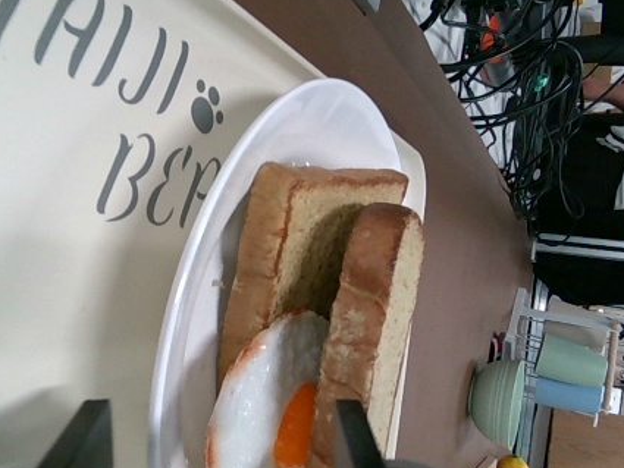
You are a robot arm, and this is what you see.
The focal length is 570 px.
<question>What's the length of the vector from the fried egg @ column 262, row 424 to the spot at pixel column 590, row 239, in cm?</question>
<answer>~124.1 cm</answer>
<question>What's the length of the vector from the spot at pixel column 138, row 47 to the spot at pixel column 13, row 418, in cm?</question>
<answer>~11.6 cm</answer>
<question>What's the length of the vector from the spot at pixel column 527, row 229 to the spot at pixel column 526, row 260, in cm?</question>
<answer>~7.1 cm</answer>
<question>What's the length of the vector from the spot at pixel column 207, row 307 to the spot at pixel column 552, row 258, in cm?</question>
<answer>~126.0 cm</answer>
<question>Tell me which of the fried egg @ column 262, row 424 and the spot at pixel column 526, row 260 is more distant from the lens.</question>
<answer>the spot at pixel column 526, row 260</answer>
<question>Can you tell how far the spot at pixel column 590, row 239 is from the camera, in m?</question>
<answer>~1.285 m</answer>
